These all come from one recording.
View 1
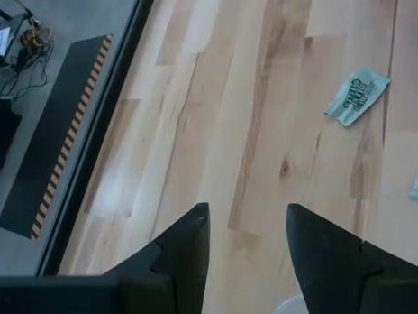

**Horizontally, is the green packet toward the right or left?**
right

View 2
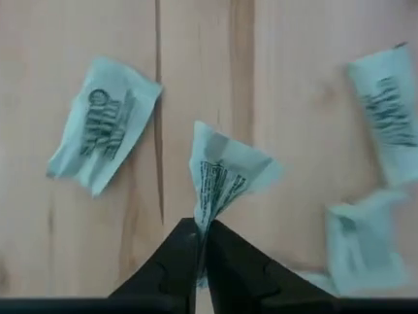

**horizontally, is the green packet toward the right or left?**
left

